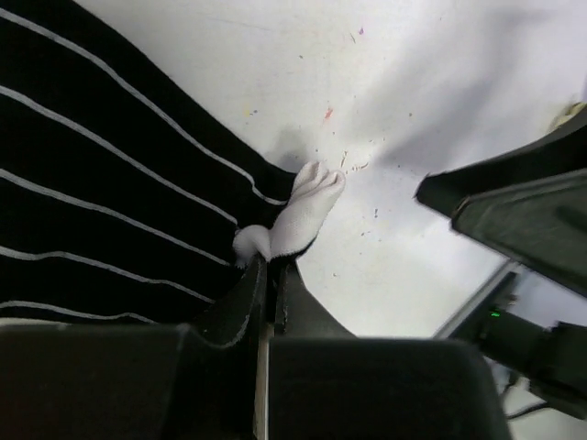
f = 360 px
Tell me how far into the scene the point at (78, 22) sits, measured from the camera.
about 0.093 metres

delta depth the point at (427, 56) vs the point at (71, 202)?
about 0.113 metres

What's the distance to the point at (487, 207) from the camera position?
about 0.133 metres

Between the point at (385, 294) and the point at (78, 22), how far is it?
about 0.245 metres

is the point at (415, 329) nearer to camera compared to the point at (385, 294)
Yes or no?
no

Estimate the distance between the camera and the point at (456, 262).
about 0.357 metres

